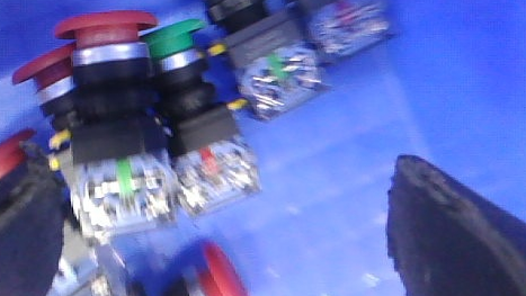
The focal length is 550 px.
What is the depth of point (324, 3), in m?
0.236
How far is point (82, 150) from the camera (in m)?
0.193
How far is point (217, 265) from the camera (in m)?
0.219
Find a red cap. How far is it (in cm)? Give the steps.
Pixel: (116, 26)
Edge pixels: (55, 34), (157, 22)
Size in the image = √((157 − 55)² + (34 − 22)²) = 103 px
True size ≈ 3.7 cm
Depth = focal length × true size ÷ size in the image = 550 × 3.7 ÷ 103 = 19.8 cm
